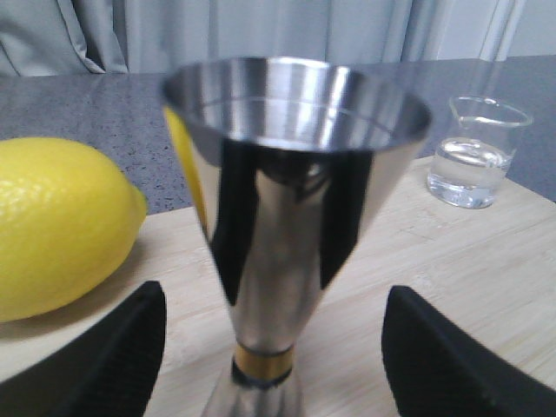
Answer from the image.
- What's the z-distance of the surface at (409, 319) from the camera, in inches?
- 3.8 in
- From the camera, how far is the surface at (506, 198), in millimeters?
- 300 mm
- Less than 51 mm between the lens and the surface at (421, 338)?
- no
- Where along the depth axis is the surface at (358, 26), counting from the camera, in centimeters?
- 66.0 cm
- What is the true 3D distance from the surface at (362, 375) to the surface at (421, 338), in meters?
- 0.082 m
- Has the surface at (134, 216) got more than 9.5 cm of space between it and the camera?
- yes
